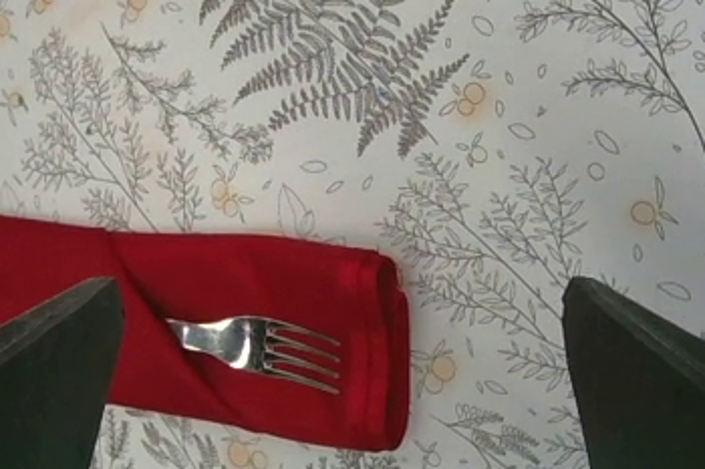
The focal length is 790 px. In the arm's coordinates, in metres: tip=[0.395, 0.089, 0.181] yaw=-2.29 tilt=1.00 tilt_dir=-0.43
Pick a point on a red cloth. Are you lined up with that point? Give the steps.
Red cloth: at (339, 292)
Going straight down, the gripper lands at: (528, 274)
Error right in the picture ≈ -0.068 m
Error up in the picture ≈ -0.008 m
Picture right, in the arm's axes = (cos(yaw), sin(yaw)) = (cos(-2.29), sin(-2.29)) = (-0.659, -0.752)
Picture up, in the arm's axes = (-sin(yaw), cos(yaw)) = (0.752, -0.659)
Move = error right * picture right + error up * picture up = -0.068 * (-0.659, -0.752) + (-0.008) * (0.752, -0.659) = (0.039, 0.056) m
Goal = tip + move = (0.395, 0.089) + (0.039, 0.056) = (0.434, 0.145) m
Distance to move = sqrt(0.039^2 + 0.056^2) = 0.068 m
Lined up (within 0.02 m)? 0.068 >= 0.02, so no
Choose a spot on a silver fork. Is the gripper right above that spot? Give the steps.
Silver fork: at (268, 347)
Going straight down, the gripper lands at: (528, 274)
Error right in the picture ≈ -0.107 m
Error up in the picture ≈ -0.031 m
Picture right, in the arm's axes = (cos(yaw), sin(yaw)) = (cos(-2.29), sin(-2.29)) = (-0.659, -0.752)
Picture up, in the arm's axes = (-sin(yaw), cos(yaw)) = (0.752, -0.659)
Move = error right * picture right + error up * picture up = -0.107 * (-0.659, -0.752) + (-0.031) * (0.752, -0.659) = (0.047, 0.101) m
Goal = tip + move = (0.395, 0.089) + (0.047, 0.101) = (0.442, 0.190) m
Distance to move = sqrt(0.047^2 + 0.101^2) = 0.111 m
Lined up (within 0.02 m)? 0.111 >= 0.02, so no
